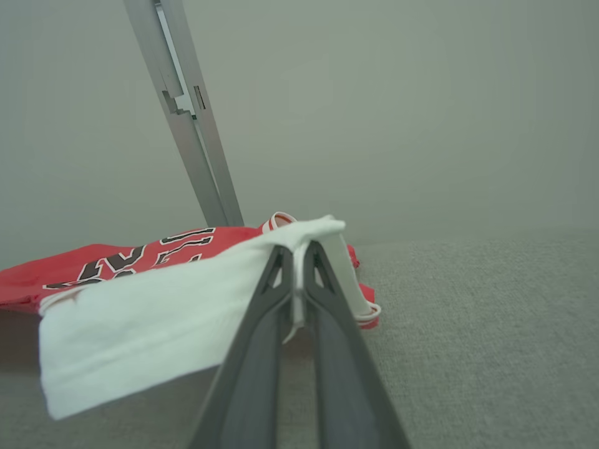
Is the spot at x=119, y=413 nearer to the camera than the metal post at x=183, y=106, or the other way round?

the spot at x=119, y=413

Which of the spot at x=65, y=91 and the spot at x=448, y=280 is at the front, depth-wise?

the spot at x=448, y=280

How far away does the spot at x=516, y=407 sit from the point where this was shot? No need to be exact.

16 cm

